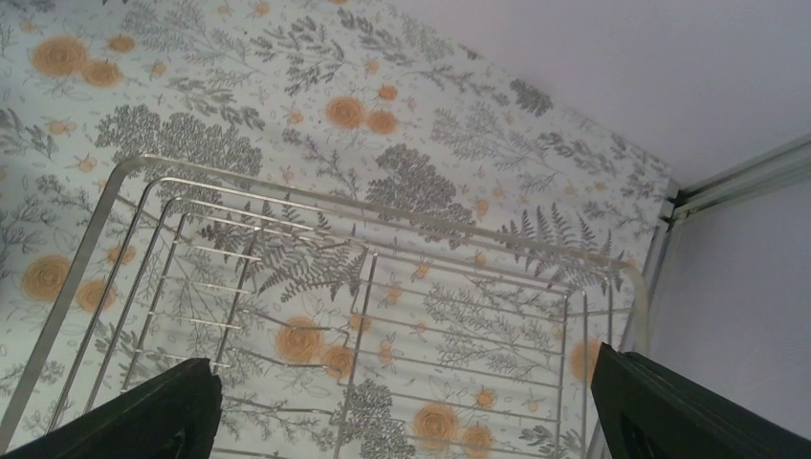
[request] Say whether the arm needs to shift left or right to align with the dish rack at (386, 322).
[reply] left
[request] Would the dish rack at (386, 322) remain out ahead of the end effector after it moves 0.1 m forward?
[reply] yes
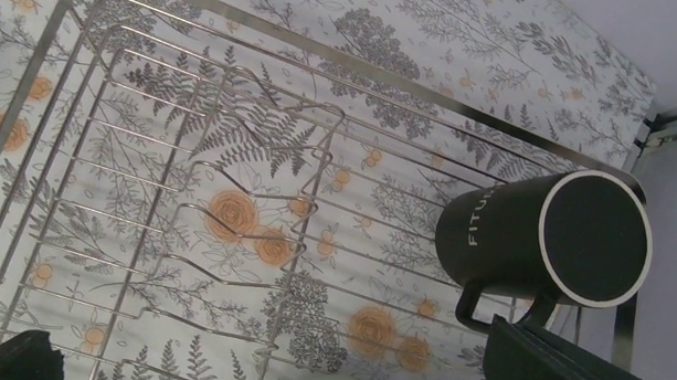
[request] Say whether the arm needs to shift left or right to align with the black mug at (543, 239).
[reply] right
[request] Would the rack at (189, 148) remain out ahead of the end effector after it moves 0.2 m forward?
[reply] yes
